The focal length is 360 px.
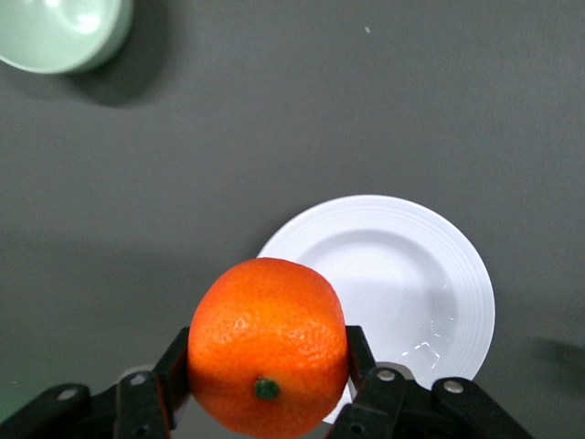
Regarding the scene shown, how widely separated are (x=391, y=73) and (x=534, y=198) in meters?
0.171

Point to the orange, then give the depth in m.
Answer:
[267, 345], 0.119 m

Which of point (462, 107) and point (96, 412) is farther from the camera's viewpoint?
point (462, 107)

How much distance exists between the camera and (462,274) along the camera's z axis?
30.6 centimetres

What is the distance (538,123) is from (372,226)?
17.3 cm

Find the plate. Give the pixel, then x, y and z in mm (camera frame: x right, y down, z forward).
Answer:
[402, 274], at (101, 48, 332)

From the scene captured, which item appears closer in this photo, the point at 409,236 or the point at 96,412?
the point at 96,412

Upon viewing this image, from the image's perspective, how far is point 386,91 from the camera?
31.4 centimetres

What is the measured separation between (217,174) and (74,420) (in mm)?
259

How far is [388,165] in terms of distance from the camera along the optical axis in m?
0.324

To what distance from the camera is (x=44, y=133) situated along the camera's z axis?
34.3 centimetres

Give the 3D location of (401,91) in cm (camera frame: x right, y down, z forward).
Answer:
(9.4, -11.7, 31.3)

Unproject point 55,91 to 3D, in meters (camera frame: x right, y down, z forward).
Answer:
(-0.229, -0.126, 0.335)

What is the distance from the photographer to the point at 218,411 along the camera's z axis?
126 mm

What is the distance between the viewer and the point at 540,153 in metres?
0.313

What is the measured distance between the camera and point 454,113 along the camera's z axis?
313mm

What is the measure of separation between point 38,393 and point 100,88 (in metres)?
0.338

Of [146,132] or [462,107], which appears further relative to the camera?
[146,132]

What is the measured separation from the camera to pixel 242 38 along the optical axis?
315mm
